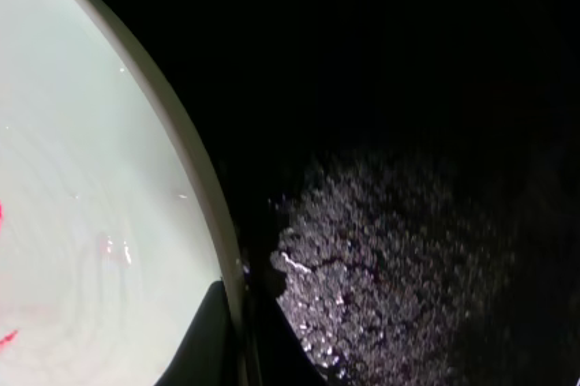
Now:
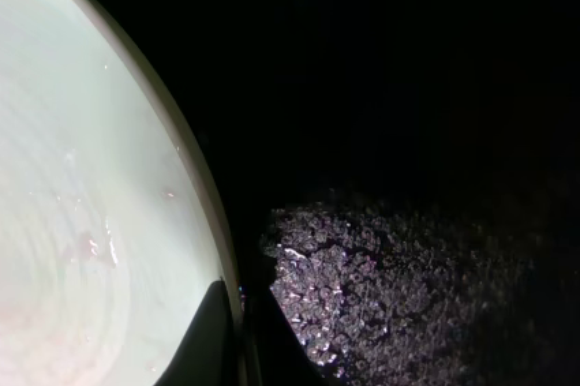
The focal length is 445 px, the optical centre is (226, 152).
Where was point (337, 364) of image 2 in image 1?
[340, 366]
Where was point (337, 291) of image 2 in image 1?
[339, 301]
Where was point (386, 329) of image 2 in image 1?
[382, 335]
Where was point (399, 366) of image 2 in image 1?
[393, 368]
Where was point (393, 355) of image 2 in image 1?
[389, 358]
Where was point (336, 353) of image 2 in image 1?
[338, 356]
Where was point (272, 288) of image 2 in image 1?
[281, 298]
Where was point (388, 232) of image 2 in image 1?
[383, 250]
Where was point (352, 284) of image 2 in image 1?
[353, 295]
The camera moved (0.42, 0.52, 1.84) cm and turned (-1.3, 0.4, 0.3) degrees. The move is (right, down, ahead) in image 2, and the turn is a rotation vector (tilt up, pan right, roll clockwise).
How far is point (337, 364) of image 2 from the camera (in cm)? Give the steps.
Match in image 1: (340, 366)
Lens distortion: small
Without the rotation = (340, 366) rotated by (1.3, -0.4, -0.3) degrees = (337, 353)
Disparity in y = 353 - 364 = -11 px
Pixels from centre = 353 - 152 = 201 px
Depth = (focal length * move down - pixels from centre * move ahead) / disparity = (445 * 0.52 - 201 * 1.84) / (-11) = (231.4 - 369.84) / (-11) = -138.44 / (-11) = 12.6 cm
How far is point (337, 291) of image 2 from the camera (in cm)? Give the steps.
Match in image 1: (339, 301)
Lens distortion: small
Without the rotation = (339, 301) rotated by (1.3, -0.4, -0.3) degrees = (336, 289)
Disparity in y = 289 - 291 = -2 px, too small to triangulate
Depth by eye ≈ 11.8 cm
